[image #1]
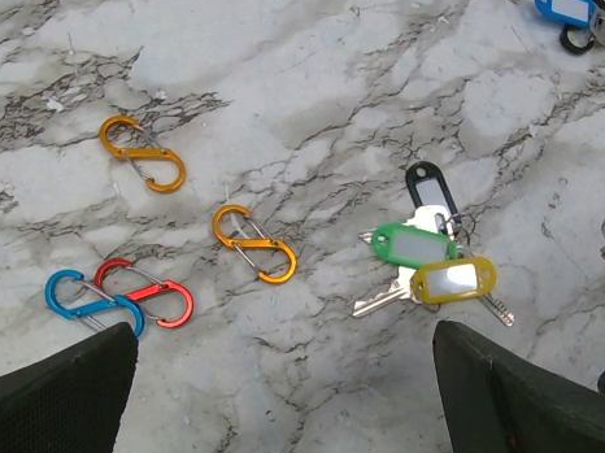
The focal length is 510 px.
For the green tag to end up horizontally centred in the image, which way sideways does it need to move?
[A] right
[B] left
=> B
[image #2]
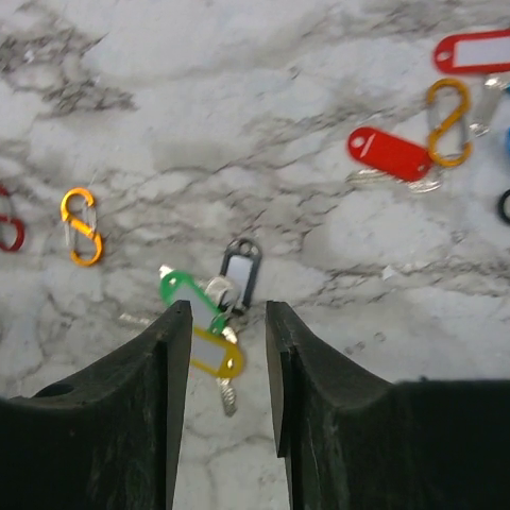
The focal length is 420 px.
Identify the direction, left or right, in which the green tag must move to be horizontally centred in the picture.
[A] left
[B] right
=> B
